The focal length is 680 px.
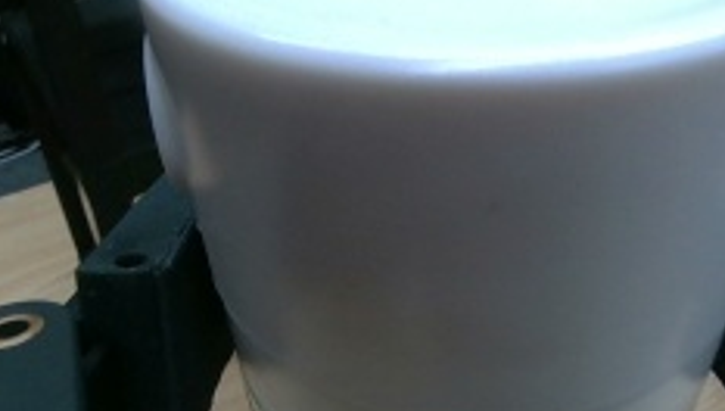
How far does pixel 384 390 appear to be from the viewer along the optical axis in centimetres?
6.4

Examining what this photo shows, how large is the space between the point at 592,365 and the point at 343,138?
0.032 metres

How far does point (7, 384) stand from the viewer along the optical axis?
0.206 ft

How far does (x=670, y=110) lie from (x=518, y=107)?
0.037 ft

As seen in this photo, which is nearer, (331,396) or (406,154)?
(406,154)

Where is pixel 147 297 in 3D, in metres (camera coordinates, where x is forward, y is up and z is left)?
(0.072, -0.009, 0.022)

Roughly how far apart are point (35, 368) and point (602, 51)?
0.186 ft

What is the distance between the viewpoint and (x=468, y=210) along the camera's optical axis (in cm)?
4.9

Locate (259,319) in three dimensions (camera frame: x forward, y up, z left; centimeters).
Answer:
(6.8, -1.1, 1.0)

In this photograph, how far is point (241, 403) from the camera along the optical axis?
1.050 ft

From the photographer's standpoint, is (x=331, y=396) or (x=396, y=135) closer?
(x=396, y=135)

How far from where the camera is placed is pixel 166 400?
0.076 metres

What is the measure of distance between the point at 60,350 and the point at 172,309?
0.037ft

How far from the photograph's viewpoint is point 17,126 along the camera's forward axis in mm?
1832

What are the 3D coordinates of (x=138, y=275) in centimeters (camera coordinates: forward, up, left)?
(7.1, -0.7, 2.3)

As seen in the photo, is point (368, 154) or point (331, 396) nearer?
point (368, 154)

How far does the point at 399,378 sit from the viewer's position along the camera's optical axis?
62 millimetres

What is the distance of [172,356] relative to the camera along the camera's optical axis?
0.074 metres

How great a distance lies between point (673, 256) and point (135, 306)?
2.07 inches

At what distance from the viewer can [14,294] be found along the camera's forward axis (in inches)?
15.20
